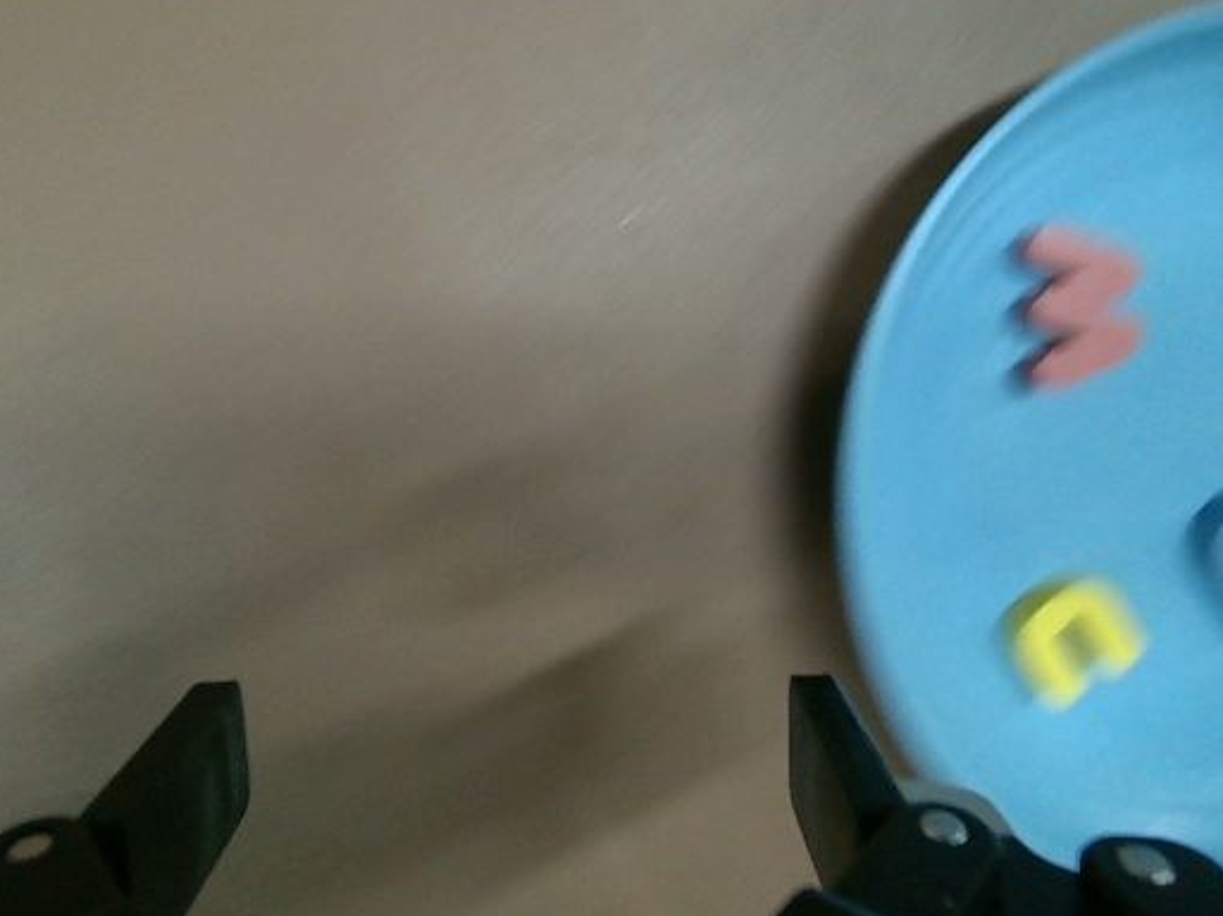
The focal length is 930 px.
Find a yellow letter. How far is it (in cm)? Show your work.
Position in the image: (1069, 626)
Edge pixels: (1042, 584), (1092, 669)
Size in the image = √((1092 − 1042)² + (669 − 584)²) = 99 px
Actual size ≈ 2.2 cm
Depth = focal length × actual size / size in the image = 930 × 2.2 / 99 = 20.7 cm
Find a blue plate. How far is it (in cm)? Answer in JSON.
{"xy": [1181, 146], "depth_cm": 20.6}
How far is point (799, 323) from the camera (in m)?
0.206
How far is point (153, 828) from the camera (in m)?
0.117
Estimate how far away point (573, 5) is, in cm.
19.9
